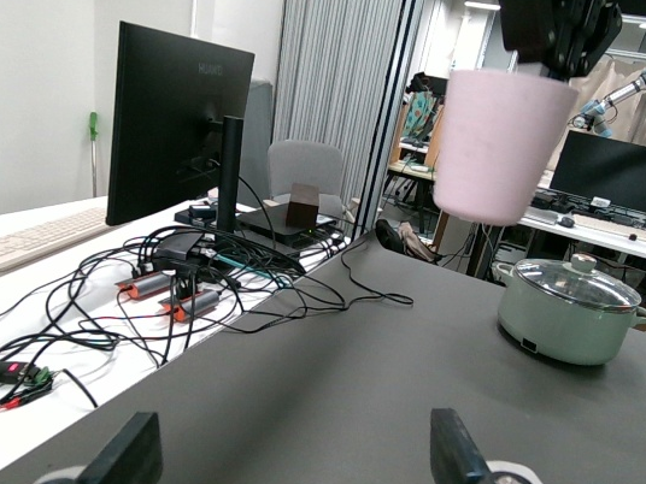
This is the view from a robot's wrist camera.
**Question:** From fingertips to the cup, what's the distance (centimeters)?
**Answer:** 28.0

